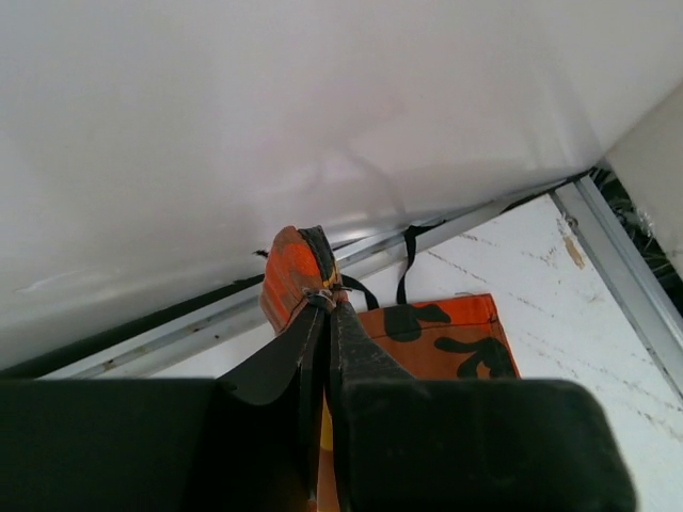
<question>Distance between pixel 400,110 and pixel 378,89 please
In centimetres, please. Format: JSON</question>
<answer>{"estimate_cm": 2.5}</answer>
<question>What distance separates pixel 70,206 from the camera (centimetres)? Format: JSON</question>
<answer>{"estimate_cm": 17.2}</answer>
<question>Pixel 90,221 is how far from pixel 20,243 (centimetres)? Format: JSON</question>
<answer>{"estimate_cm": 3.2}</answer>
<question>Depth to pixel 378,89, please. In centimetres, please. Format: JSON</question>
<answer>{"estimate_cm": 17.4}</answer>
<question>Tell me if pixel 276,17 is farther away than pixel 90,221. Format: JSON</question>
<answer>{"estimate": false}</answer>
